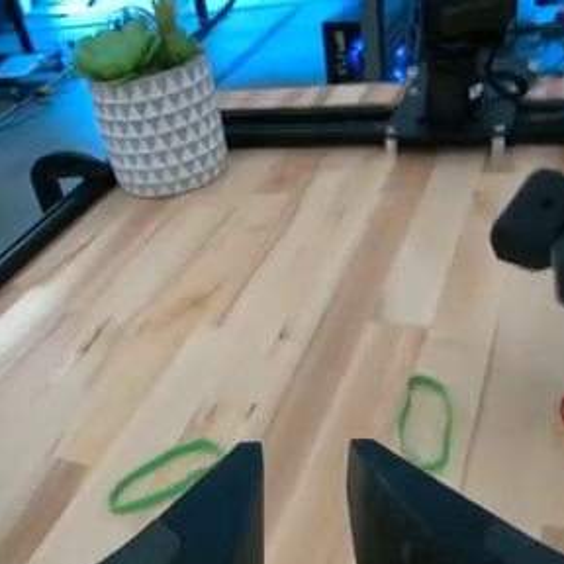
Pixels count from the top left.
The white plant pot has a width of 127 mm.
